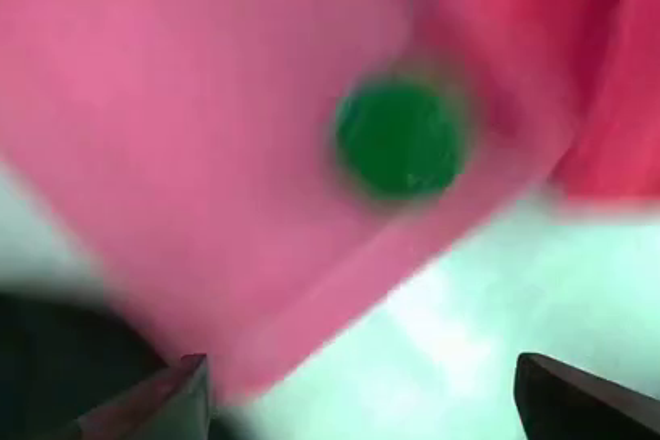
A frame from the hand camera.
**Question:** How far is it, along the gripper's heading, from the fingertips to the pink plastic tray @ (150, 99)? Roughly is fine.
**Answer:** around 0.18 m

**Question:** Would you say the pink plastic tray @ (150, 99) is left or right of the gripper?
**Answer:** left

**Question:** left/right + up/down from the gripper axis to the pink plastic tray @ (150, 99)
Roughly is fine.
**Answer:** 0.09 m left / 0.05 m up

